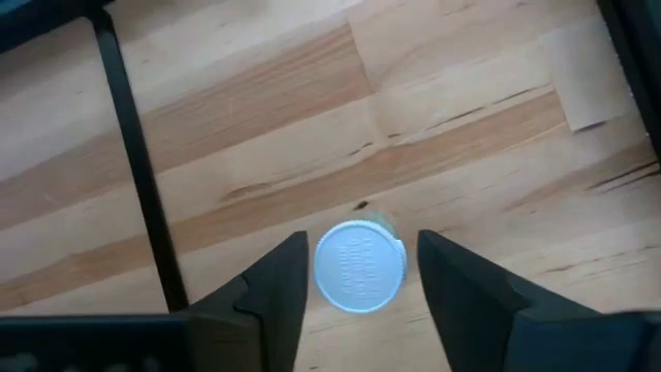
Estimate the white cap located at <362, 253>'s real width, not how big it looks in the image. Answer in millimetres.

Roughly 27 mm.

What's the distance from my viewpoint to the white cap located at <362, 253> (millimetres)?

Roughly 99 mm.

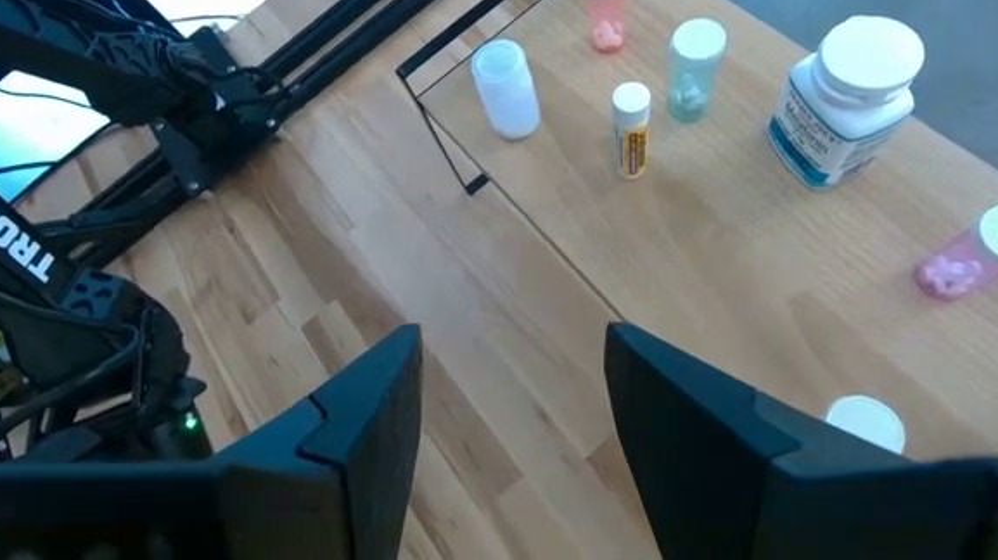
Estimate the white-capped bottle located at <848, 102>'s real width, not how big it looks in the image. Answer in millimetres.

Roughly 52 mm.

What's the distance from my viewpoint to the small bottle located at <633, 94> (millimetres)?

Roughly 278 mm.

